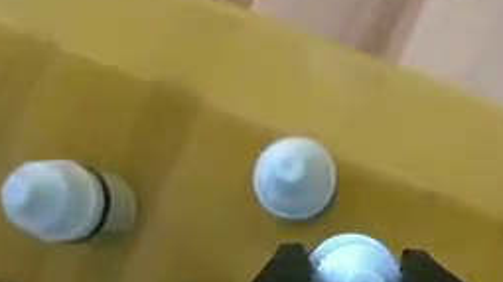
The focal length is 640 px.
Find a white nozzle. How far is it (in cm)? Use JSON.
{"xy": [296, 174], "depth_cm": 12.3}
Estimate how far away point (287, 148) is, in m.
0.12
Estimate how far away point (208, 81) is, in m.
0.17
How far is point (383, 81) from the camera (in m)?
0.17
